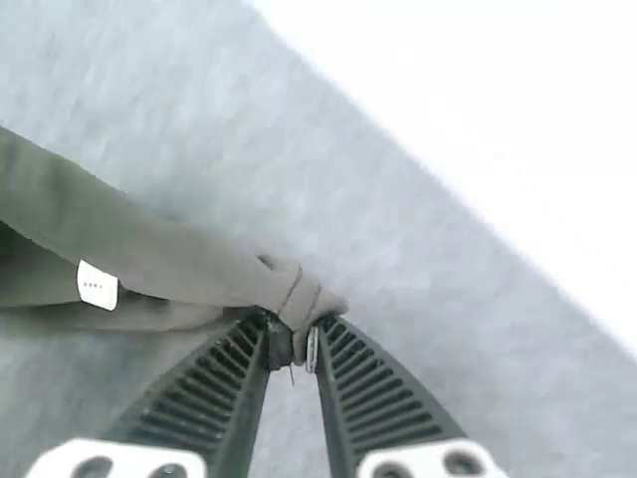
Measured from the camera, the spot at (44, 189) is 150 mm away.
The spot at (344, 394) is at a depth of 94 mm.
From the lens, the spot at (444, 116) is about 452 mm away.
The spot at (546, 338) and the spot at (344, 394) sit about 405 mm from each other.
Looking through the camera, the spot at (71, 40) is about 384 mm away.
